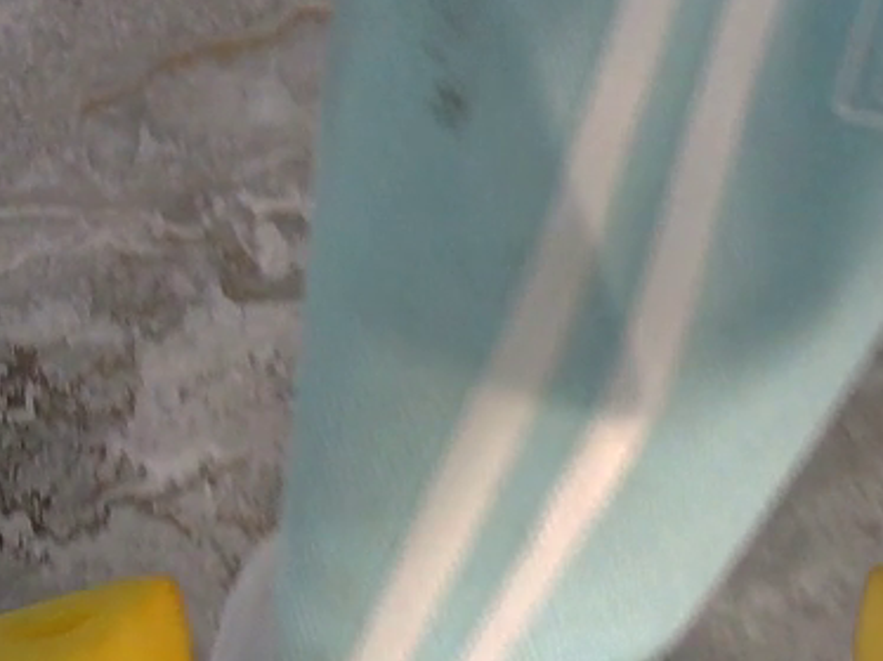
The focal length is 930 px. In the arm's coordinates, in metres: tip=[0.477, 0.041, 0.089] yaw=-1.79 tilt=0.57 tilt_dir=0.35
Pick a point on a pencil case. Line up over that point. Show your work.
Pencil case: pixel (700, 175)
Spot straight below the gripper: (579, 560)
Offset right in the picture ~ 0.015 m
Offset up in the picture ~ 0.047 m
Picture right, in the arm's axes = (cos(yaw), sin(yaw)) = (cos(-1.79), sin(-1.79)) = (-0.217, -0.976)
Picture up, in the arm's axes = (-sin(yaw), cos(yaw)) = (0.976, -0.217)
Move = offset right * picture right + offset up * picture up = 0.015 * (-0.217, -0.976) + 0.047 * (0.976, -0.217) = (0.043, -0.025) m
Target = tip + move = (0.477, 0.041) + (0.043, -0.025) = (0.520, 0.016) m
Length of the move = sqrt(0.043**2 + (-0.025)**2) = 0.050 m
Lined up to begin with (within 0.02 m)? 0.050 >= 0.02, so no
